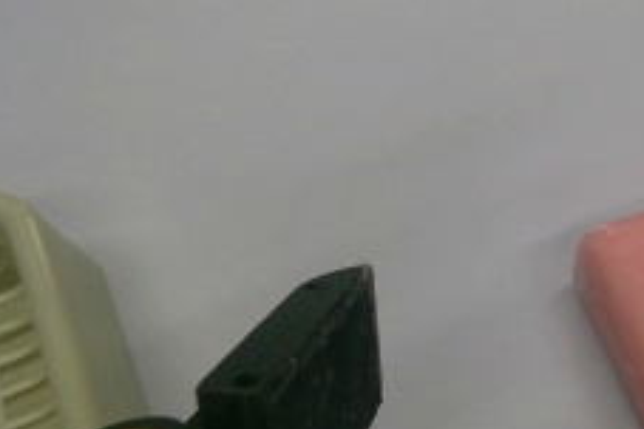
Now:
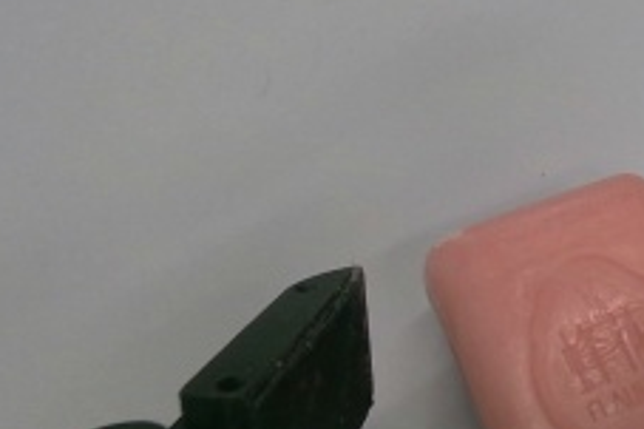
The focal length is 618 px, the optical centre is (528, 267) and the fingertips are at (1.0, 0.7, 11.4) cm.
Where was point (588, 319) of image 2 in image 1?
out of view
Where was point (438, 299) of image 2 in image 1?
[590, 268]
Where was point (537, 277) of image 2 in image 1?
out of view
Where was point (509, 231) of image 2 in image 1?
[640, 225]
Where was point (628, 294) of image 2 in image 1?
out of view
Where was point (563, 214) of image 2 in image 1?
out of view
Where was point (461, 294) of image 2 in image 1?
[611, 261]
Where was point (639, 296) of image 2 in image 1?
out of view
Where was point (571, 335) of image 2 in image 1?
out of view
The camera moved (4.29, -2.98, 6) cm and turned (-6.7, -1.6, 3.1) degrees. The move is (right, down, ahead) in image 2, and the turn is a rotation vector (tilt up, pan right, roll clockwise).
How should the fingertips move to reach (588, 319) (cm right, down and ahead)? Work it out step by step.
Same point in image 1: out of view, so can't triangulate
Depth ~ 11.9 cm
Right of the camera = (x - centre x) * depth / focal length = (588 - 528) * 11.9 / 618 = 1.2 cm
Down from the camera = (y - centre y) * depth / focal length = (319 - 267) * 11.9 / 618 = 1.0 cm
Offset = (right, down, depth) - fingertips = (1.2, 1.0, 11.9) - (1.0, 0.7, 11.4) = (0.2, 0.3, 0.5) cm
Between the fingers? yes
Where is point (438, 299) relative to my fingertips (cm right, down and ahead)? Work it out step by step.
Same point in image 1: (590, 268)
Lens distortion: small
With the camera's turn undone = (590, 268) rotated by (6.7, 1.6, -3.1) degrees = (606, 191)
Disparity in x = 606 - 438 = 168 px
Pixels from centre = 606 - 528 = 78 px
Depth = (focal length * move right - pixels from centre * move ahead) / disparity = (618 * 4.29 - 78 * 6) / 168 = (2651.22 - 468) / 168 = 2183.22 / 168 = 13.0 cm
Right of the camera = (x - centre x) * depth / focal length = (438 - 528) * 13.0 / 618 = -1.9 cm
Down from the camera = (y - centre y) * depth / focal length = (299 - 267) * 13.0 / 618 = 0.7 cm
Offset = (right, down, depth) - fingertips = (-1.9, 0.7, 13.0) - (1.0, 0.7, 11.4) = (-2.9, 0.0, 1.6) cm
Between the fingers? no
